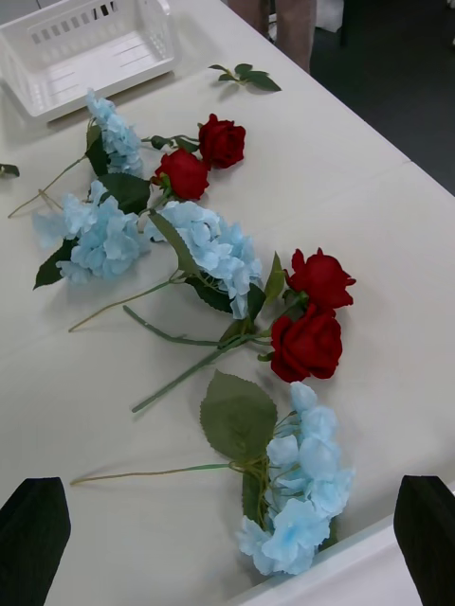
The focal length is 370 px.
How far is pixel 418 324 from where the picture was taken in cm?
45.1

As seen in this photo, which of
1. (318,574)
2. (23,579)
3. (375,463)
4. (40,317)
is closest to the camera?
(23,579)

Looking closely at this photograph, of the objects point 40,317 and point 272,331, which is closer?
point 272,331

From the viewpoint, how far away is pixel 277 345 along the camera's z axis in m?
0.41

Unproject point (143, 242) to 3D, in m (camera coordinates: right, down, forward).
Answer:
(-0.124, -0.097, 0.585)

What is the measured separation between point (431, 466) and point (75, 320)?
48.3 centimetres

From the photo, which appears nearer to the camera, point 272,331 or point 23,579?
point 23,579

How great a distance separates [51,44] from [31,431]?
908mm

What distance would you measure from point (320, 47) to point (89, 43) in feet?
5.39

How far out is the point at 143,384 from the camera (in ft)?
1.56

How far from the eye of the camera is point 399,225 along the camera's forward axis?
52.4cm

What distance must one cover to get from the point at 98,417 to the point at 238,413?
0.594 feet

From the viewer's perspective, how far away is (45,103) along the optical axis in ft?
2.75

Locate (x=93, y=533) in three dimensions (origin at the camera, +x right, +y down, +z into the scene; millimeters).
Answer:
(-142, 252, 404)

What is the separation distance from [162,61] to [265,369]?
69.7 centimetres

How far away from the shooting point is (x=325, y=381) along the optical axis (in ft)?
1.44

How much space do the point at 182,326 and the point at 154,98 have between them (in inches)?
21.88

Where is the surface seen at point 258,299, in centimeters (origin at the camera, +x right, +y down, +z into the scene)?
(4.3, -0.6, 45.2)

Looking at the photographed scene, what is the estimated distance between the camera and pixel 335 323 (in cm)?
42.2

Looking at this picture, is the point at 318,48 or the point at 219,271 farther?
the point at 318,48

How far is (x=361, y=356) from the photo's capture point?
17.52 inches

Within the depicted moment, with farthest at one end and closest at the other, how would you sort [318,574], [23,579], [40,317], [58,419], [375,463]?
[40,317]
[58,419]
[375,463]
[318,574]
[23,579]

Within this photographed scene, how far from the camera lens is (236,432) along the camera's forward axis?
42.7 cm
